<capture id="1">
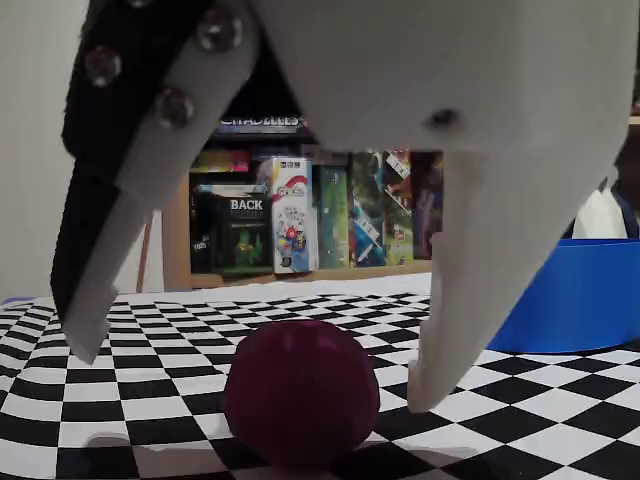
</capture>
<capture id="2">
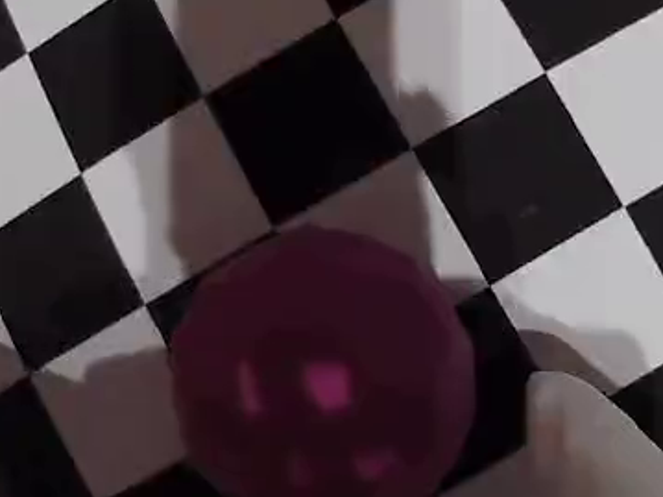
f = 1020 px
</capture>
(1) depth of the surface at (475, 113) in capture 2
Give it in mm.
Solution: 130 millimetres
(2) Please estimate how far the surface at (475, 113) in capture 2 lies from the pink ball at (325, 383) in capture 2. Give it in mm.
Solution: 46 millimetres
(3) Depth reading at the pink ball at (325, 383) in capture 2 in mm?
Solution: 102 millimetres
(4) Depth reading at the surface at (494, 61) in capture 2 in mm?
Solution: 130 millimetres
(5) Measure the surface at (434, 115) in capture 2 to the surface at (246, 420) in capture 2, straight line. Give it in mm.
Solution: 49 millimetres
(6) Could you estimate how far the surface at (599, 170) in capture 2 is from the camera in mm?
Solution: 127 millimetres
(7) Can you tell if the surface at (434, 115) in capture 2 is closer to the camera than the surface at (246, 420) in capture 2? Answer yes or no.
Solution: no
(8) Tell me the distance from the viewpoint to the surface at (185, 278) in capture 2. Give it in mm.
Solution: 133 millimetres
